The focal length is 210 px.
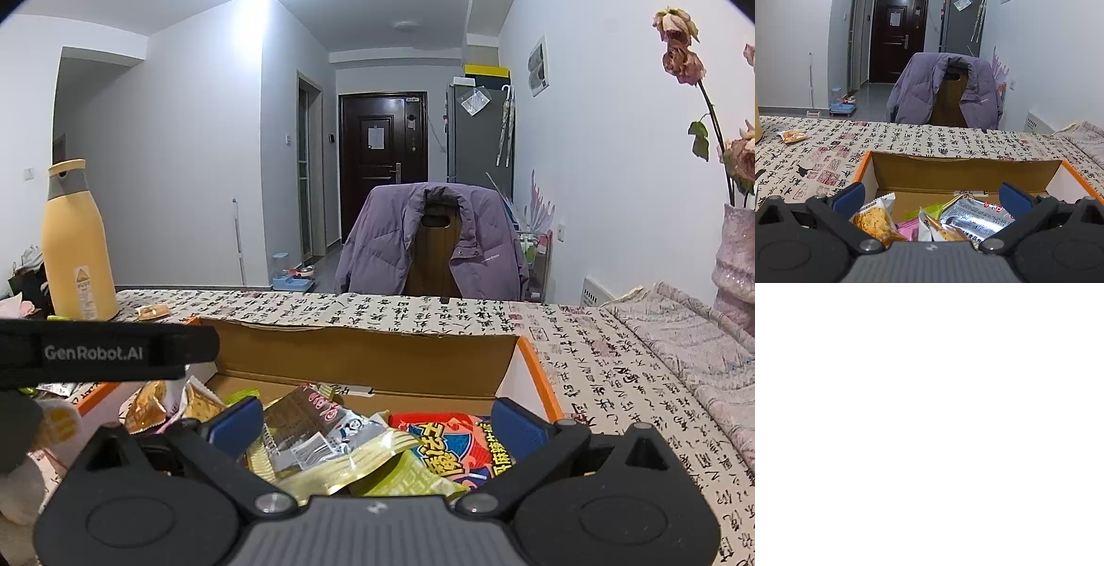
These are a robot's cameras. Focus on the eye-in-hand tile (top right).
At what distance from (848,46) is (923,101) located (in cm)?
260.5

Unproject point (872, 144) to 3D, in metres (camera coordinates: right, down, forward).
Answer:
(-0.128, 0.007, 0.461)

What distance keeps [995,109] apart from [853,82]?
3.106 metres

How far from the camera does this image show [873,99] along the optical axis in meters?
3.342

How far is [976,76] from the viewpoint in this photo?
1.022 m

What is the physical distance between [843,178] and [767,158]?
0.633ft

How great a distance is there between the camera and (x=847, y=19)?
104.23 inches

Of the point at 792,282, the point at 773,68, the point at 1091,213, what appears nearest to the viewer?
the point at 792,282

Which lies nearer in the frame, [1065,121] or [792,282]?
[792,282]

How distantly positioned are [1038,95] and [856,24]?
10.906 ft

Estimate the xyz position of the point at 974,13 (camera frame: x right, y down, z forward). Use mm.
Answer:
(618, -1773, 2494)

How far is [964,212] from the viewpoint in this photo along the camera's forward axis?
24.3 cm

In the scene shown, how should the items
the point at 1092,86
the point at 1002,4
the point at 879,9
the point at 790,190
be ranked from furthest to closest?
the point at 879,9, the point at 1002,4, the point at 1092,86, the point at 790,190

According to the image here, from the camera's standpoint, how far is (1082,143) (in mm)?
560

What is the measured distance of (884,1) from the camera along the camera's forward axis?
146.00 inches

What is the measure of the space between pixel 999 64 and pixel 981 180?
205.8 cm

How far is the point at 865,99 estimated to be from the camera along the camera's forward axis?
3291mm

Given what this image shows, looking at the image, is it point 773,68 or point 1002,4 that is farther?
point 773,68

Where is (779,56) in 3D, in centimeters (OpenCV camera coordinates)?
(-199.6, -109.3, 209.7)

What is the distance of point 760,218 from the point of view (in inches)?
2.51

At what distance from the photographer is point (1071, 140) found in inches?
23.13

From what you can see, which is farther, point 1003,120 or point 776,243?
point 1003,120

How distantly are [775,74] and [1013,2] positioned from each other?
300.5 cm
